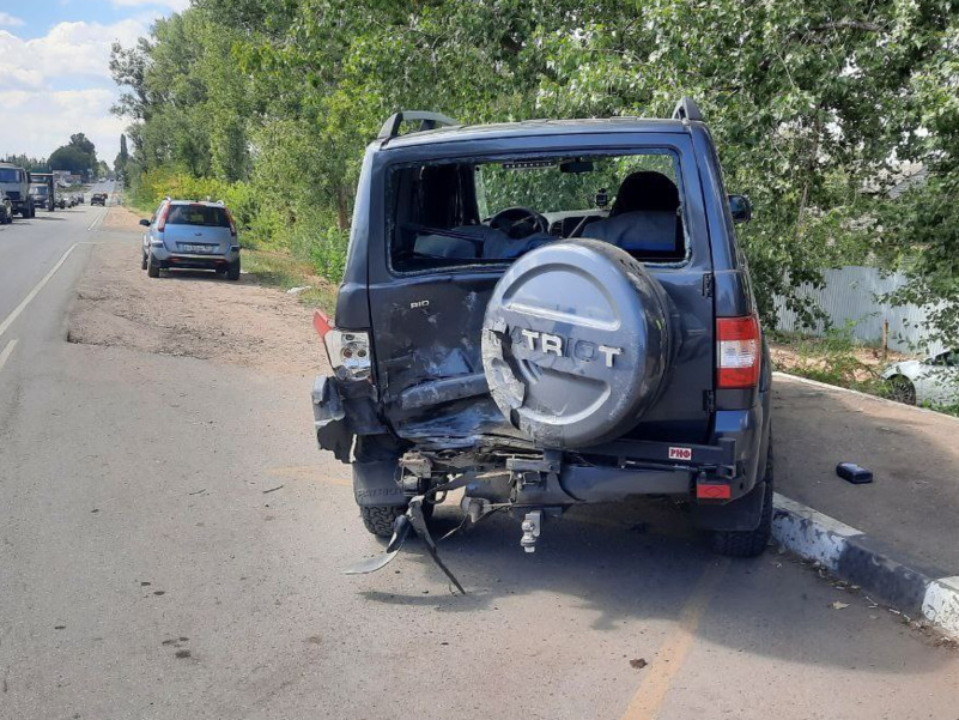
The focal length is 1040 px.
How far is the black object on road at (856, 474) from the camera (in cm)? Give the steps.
Edge pixels: (836, 466), (872, 482)
True size ≈ 23.7 cm
Size in the image = √((872 - 836)² + (482 - 466)²) = 39 px
Distance from the camera = focal length · true size / size in the image = 1040 · 23.7 / 39 = 632.0 cm
